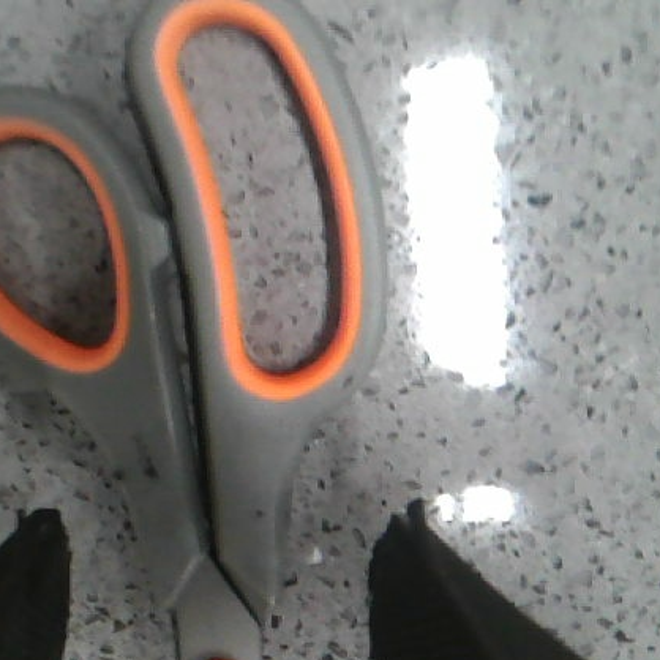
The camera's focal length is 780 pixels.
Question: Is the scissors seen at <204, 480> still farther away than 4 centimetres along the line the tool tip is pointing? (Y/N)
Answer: N.

